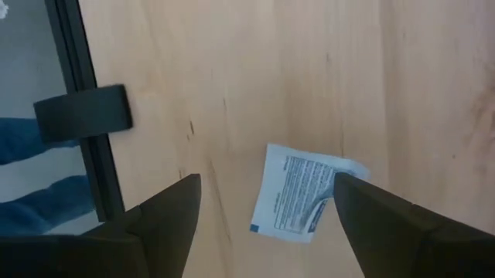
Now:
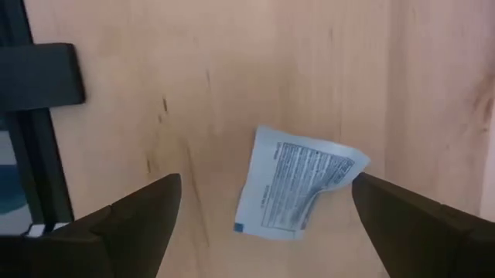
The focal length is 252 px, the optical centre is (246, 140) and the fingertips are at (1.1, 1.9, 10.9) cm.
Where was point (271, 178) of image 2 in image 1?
[281, 187]
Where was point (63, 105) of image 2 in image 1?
[117, 130]
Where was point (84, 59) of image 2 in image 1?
[131, 95]
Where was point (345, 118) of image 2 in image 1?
[347, 133]
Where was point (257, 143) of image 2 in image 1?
[268, 157]
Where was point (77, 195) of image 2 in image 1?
[128, 200]
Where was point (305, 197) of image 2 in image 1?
[312, 203]
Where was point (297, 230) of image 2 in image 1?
[305, 232]
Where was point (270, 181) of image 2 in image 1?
[281, 189]
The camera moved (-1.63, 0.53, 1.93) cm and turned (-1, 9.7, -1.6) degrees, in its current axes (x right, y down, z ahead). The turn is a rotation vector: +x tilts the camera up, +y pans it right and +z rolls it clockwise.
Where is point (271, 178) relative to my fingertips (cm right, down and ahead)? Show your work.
Same point in image 1: (281, 187)
Lens distortion: small
With the camera's turn undone = (281, 187) rotated by (1, -9.7, 1.6) degrees = (237, 182)
Disparity in x = 237 − 271 = -34 px
Pixels from centre = 237 − 246 = -9 px
Depth = (focal length × move right − pixels from centre × move ahead) / disparity = (252 × (-1.63) − (-9) × 1.93) / (-34) = (-410.76 − (-17.37)) / (-34) = -393.39 / (-34) = 11.6 cm
Right of the camera = (x − centre x) × depth / focal length = (271 − 246) × 11.6 / 252 = 1.2 cm
Down from the camera = (y − centre y) × depth / focal length = (178 − 140) × 11.6 / 252 = 1.7 cm
Offset = (right, down, depth) − fingertips = (1.2, 1.7, 11.6) − (1.1, 1.9, 10.9) = (0.1, -0.2, 0.7) cm
Would the fingertips close on that exact spot? maybe
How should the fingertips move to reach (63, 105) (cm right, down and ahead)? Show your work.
Same point in image 1: (117, 130)
Lens distortion: small
With the camera's turn undone = (117, 130) rotated by (1, -9.7, 1.6) degrees = (58, 120)
Disparity in y = 120 − 105 = 15 px
Pixels from centre = 120 − 140 = -20 px
Depth = (focal length × move down − pixels from centre × move ahead) / disparity = (252 × 0.53 − (-20) × 1.93) / 15 = (133.56 − (-38.6)) / 15 = 172.16 / 15 = 11.5 cm
Right of the camera = (x − centre x) × depth / focal length = (63 − 246) × 11.5 / 252 = -8.4 cm
Down from the camera = (y − centre y) × depth / focal length = (105 − 140) × 11.5 / 252 = -1.6 cm
Offset = (right, down, depth) − fingertips = (-8.4, -1.6, 11.5) − (1.1, 1.9, 10.9) = (-9.5, -3.5, 0.6) cm
Would the fingertips close on that exact spot? no
